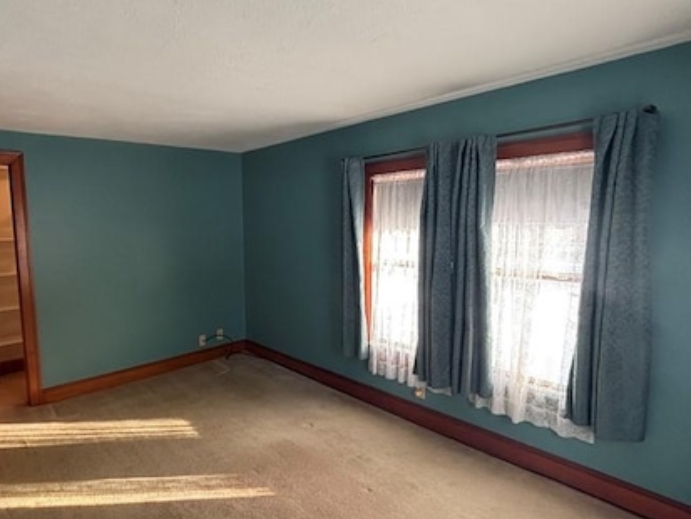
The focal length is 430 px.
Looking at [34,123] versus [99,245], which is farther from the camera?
[99,245]

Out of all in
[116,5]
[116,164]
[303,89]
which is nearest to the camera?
[116,5]

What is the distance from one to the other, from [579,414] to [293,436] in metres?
1.67

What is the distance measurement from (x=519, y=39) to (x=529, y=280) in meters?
1.22

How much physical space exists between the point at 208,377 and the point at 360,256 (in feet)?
6.19

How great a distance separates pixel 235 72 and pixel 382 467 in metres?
2.35

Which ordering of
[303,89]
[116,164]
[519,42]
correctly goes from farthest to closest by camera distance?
[116,164], [303,89], [519,42]

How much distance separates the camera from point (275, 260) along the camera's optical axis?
14.0ft

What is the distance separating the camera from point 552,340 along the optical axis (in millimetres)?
2508

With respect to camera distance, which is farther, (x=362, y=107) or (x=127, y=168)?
(x=127, y=168)

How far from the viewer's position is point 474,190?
8.76 feet

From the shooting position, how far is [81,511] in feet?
6.49

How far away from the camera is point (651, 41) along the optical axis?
2.11m

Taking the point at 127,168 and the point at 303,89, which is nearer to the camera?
the point at 303,89

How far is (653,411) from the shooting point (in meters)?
2.29

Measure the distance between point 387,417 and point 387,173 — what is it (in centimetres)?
181

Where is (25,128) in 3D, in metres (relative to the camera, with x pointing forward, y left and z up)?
(2.88, 2.41, 0.99)

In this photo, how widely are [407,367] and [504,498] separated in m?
0.99

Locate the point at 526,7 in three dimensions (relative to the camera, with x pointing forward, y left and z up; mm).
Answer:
(1662, -614, 891)

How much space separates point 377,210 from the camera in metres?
3.31

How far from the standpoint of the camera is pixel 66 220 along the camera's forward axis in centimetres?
324

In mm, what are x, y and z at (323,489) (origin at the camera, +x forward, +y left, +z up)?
(2348, 142, -1267)

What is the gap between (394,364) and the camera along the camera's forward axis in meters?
3.23
